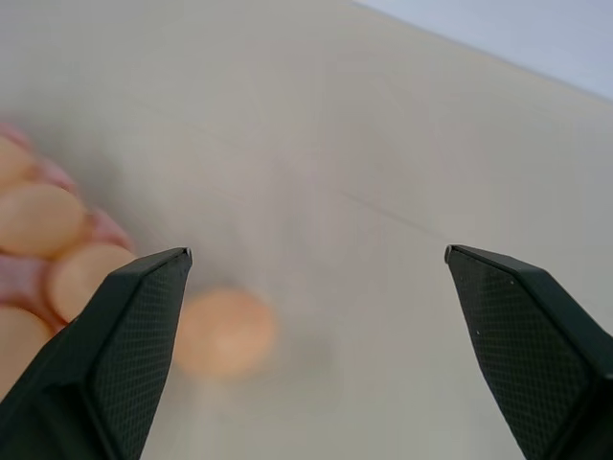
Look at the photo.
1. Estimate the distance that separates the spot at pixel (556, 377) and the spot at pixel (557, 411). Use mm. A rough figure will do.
6 mm
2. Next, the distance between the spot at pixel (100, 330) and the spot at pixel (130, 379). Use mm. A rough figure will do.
11 mm
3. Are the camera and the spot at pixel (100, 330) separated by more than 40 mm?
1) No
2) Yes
2
